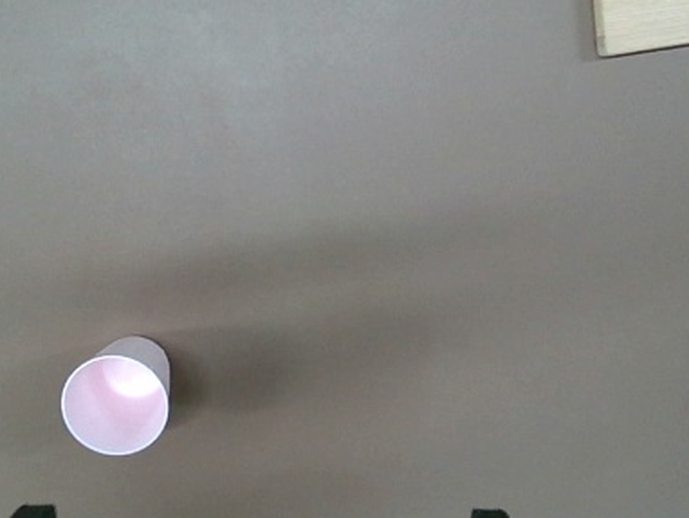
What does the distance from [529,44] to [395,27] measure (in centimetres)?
10.9

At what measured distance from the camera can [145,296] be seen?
1.862 ft

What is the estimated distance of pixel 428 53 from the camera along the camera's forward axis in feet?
1.834

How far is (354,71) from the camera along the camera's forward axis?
1.818ft

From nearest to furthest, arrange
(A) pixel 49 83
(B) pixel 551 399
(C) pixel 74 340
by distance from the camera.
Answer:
(A) pixel 49 83, (C) pixel 74 340, (B) pixel 551 399

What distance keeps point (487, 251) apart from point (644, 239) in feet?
0.451

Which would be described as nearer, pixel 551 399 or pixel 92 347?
pixel 92 347

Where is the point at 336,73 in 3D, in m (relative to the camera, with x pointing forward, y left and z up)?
(0.553, 0.007, 0.147)

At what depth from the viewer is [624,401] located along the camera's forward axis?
63.4 cm

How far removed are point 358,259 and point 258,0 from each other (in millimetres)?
218

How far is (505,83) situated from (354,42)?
127 mm

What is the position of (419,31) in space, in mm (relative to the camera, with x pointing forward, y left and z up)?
(555, -59, 180)

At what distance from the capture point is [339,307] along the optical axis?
0.588 metres

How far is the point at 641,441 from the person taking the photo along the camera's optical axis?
0.643 meters

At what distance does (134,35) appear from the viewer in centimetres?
53.0

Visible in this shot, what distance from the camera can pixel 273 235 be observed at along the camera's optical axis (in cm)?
57.0

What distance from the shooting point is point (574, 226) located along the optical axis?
599mm

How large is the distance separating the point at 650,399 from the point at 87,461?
0.498 meters

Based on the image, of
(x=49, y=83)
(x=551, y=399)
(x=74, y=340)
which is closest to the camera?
(x=49, y=83)

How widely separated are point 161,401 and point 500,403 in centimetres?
29.2

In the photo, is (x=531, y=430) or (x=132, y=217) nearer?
(x=132, y=217)

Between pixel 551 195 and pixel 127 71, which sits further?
pixel 551 195

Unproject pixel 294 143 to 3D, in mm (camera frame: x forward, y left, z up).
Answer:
(559, 40, 92)
